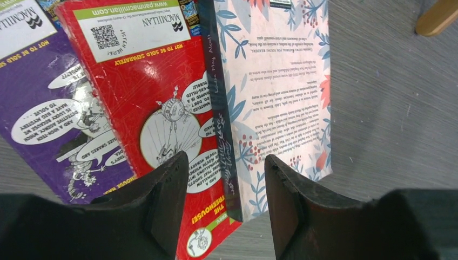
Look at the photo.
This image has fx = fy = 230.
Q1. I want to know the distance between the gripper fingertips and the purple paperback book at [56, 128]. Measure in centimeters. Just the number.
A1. 12.5

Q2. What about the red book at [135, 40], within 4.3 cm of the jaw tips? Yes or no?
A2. No.

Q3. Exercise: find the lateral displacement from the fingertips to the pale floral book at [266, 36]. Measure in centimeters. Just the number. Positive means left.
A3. -3.2

